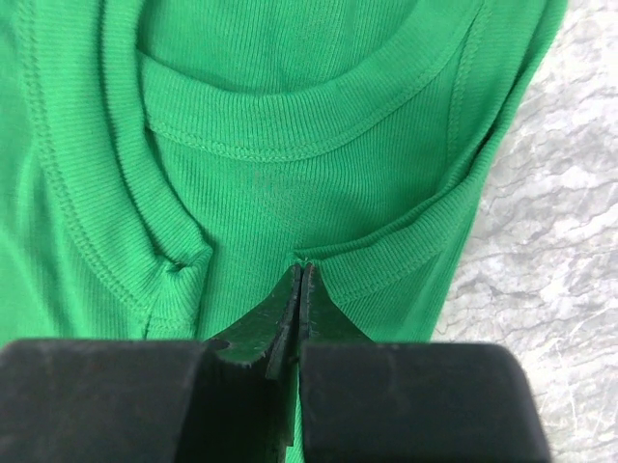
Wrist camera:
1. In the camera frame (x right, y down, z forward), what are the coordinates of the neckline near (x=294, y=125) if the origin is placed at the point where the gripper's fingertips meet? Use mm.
-3, -57, -8
